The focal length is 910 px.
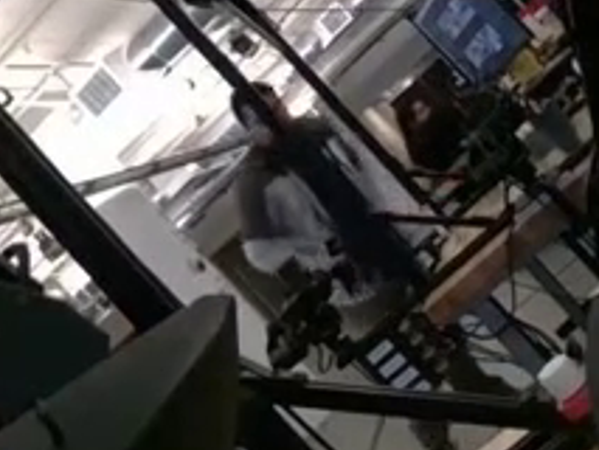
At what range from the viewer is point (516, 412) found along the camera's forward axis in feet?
2.51

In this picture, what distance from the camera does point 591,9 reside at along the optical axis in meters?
0.61

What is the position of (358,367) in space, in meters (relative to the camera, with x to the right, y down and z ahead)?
(0.148, 0.346, 2.264)

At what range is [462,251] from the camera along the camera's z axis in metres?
2.21

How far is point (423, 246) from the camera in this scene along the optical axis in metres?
2.44

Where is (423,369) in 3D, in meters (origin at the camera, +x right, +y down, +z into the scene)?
(0.298, 0.343, 2.190)

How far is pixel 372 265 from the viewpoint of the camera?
2.49 meters

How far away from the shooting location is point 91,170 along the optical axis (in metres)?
4.97

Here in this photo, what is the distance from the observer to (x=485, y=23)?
386.2 centimetres

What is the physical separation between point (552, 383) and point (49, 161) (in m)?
0.47

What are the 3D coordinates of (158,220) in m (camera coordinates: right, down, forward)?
(-0.744, -0.028, 4.928)

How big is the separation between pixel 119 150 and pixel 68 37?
25.98 inches

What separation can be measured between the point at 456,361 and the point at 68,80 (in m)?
3.45

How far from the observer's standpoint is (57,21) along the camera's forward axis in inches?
186.74

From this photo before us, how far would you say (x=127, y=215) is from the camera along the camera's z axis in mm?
4925
